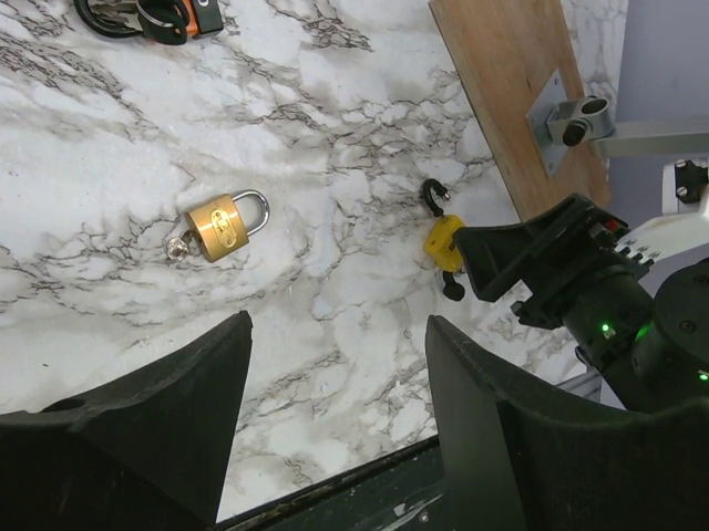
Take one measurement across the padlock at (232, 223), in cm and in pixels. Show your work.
Physical size ≈ 3.5 cm
Edge pixels: (219, 197), (244, 245)
Size in pixels = √((244 - 219)² + (245 - 197)²) = 54 px
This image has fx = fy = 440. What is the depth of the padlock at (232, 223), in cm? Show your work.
Depth = focal length · physical size / size in pixels = 440 · 3.5 / 54 = 28.5 cm
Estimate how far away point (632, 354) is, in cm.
25.9
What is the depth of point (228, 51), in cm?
28.5
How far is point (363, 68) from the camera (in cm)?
36.2
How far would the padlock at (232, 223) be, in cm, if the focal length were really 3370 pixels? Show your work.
Depth = focal length · physical size / size in pixels = 3370 · 3.5 / 54 = 218.4 cm
